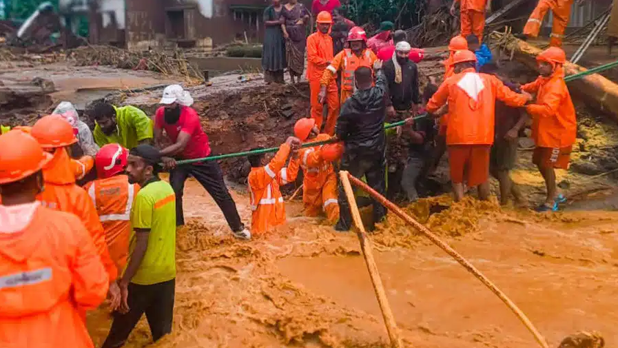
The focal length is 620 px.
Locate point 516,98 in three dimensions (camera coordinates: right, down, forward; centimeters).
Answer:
(215, -78, 643)

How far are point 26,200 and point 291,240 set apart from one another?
3966 mm

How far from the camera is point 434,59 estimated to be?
33.8ft

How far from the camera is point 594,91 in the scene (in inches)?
315

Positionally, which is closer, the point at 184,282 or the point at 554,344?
the point at 554,344

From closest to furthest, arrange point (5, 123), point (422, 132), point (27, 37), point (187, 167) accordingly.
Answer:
1. point (187, 167)
2. point (422, 132)
3. point (5, 123)
4. point (27, 37)

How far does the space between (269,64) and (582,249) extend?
6102 millimetres

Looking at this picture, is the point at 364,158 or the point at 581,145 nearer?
the point at 364,158

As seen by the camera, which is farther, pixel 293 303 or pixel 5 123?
pixel 5 123

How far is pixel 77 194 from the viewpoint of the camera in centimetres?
348

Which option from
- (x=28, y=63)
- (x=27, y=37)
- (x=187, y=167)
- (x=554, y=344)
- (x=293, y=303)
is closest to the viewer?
(x=554, y=344)

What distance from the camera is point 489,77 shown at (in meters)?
6.43

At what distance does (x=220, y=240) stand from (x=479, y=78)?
3149mm

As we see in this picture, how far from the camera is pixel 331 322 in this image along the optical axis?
14.2ft

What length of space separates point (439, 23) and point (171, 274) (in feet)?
39.2

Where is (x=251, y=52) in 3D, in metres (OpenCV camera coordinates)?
(-1.56, -3.27, 16.61)

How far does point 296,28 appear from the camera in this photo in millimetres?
9965

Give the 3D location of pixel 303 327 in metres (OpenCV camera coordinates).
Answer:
(-0.04, 1.06, 4.30)

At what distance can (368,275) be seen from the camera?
5.33 m

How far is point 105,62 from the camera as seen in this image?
17.3 m

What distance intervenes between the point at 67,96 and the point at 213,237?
20.5ft

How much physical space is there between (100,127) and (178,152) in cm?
76

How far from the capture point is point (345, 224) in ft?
21.4
